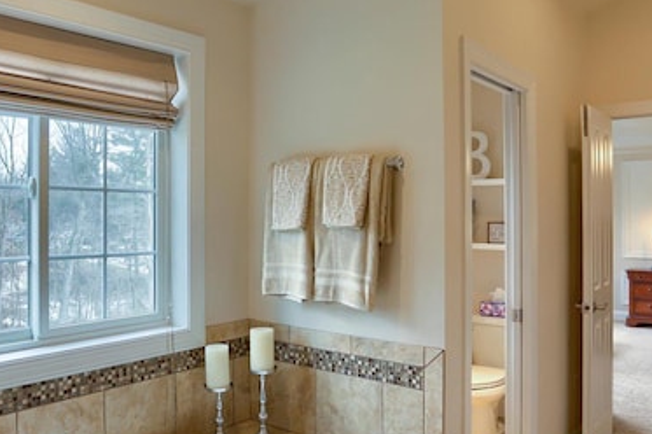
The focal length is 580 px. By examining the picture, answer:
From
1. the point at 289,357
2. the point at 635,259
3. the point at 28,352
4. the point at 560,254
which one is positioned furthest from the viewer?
the point at 635,259

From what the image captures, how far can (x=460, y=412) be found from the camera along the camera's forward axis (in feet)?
7.38

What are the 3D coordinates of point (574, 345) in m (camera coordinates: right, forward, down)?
(1.43, 3.46, 0.74)

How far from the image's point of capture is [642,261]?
25.9 feet

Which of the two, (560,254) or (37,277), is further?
(560,254)

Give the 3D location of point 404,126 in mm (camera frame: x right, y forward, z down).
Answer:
(296, 2232, -345)

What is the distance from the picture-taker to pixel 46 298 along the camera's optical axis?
2.08 metres

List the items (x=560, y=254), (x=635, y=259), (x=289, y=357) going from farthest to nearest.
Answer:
(x=635, y=259) → (x=560, y=254) → (x=289, y=357)

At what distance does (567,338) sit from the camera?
3351 millimetres

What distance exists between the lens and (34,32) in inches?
76.9

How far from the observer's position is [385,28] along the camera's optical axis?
228 centimetres

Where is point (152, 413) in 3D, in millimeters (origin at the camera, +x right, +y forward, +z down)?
(-695, 2275, 786)

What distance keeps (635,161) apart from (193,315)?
724 centimetres

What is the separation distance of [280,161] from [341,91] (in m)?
0.41

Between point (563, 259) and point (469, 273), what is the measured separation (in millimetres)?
1233

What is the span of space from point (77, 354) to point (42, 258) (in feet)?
1.22

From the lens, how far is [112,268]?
2.31m

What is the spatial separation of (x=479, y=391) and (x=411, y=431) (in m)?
1.16

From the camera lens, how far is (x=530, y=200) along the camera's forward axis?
2.77 meters

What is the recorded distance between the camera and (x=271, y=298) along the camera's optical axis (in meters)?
2.64

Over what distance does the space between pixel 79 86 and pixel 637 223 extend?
303 inches

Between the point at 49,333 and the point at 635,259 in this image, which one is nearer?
the point at 49,333

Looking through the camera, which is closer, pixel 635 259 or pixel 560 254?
pixel 560 254
